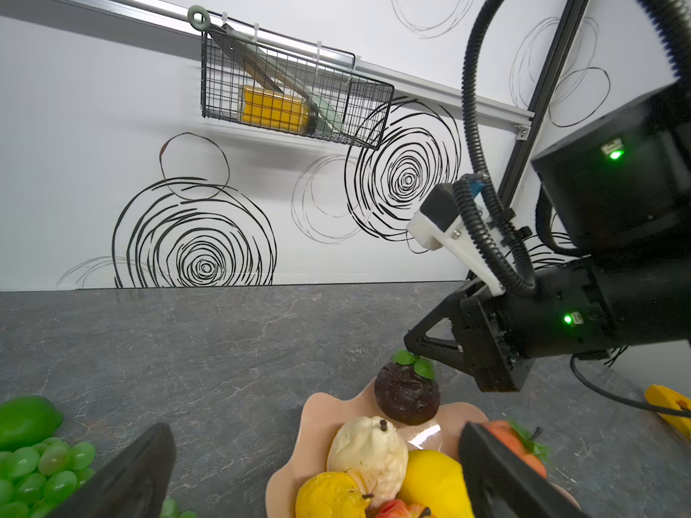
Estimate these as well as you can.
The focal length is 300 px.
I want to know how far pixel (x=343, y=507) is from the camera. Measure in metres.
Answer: About 0.204 metres
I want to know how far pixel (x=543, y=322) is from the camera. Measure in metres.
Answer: About 0.210 metres
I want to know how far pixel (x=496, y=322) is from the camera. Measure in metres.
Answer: About 0.224 metres
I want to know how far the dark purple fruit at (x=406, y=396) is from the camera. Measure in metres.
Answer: About 0.284 metres
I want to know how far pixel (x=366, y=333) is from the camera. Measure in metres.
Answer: About 0.551 metres
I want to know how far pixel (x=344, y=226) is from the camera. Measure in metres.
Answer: About 0.724 metres
